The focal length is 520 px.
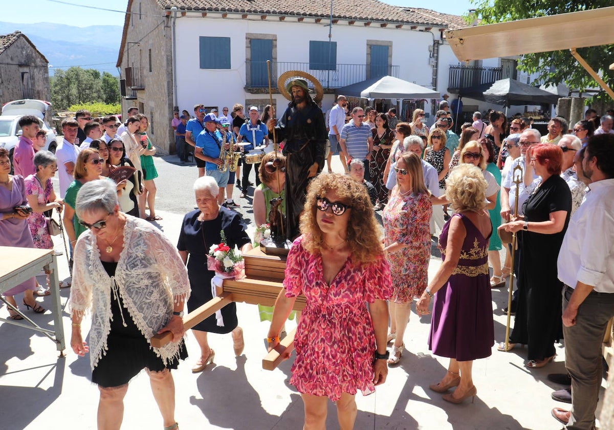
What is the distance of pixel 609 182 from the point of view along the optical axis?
10.3 feet

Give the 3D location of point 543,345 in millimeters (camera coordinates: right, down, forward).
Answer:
(2042, 1124, 4461)

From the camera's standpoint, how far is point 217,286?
4.19 metres

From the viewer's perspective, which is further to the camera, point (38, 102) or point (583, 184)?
point (38, 102)

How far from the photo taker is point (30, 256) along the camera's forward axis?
178 inches

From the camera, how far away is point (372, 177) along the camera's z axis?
1042cm

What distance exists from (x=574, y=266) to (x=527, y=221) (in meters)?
1.13

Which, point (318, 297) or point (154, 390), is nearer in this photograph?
point (318, 297)

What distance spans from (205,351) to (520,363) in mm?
2802

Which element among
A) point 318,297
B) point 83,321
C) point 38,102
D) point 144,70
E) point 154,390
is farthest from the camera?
point 144,70

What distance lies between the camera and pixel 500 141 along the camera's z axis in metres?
10.1

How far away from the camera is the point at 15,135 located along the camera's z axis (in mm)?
14594

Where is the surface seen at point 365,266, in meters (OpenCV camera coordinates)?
(0.33, 0.29, 2.87)

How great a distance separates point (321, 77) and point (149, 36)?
845 cm

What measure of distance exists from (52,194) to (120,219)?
3.38 meters

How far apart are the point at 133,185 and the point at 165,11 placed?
621 inches

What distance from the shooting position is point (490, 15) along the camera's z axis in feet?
47.7

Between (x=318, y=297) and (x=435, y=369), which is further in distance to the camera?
(x=435, y=369)

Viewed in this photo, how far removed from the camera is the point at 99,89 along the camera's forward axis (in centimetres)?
5347

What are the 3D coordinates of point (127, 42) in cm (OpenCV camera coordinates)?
(-1104, -1057, 3173)

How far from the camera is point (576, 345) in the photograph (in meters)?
3.33

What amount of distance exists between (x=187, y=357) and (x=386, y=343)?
1529 mm

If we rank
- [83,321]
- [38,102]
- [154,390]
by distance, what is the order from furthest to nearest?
[38,102] > [83,321] > [154,390]
